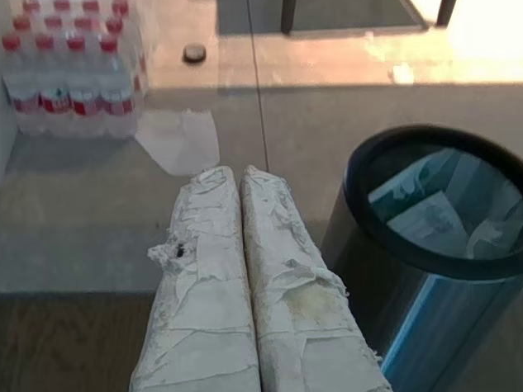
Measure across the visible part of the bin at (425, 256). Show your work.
Physical size: about 20.6 cm
Endpoints: (342, 193), (501, 313)
Size in the image = sqrt((501 - 342)^2 + (313 - 193)^2) = 199 px
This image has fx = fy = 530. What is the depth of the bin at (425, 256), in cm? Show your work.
Distance from the camera = focal length * physical size / size in the image = 530 * 20.6 / 199 = 54.9 cm
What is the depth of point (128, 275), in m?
0.91
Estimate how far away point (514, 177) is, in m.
0.59
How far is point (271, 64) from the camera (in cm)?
129.3
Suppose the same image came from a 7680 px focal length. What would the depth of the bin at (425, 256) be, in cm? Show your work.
Distance from the camera = focal length * physical size / size in the image = 7680 * 20.6 / 199 = 795.0 cm
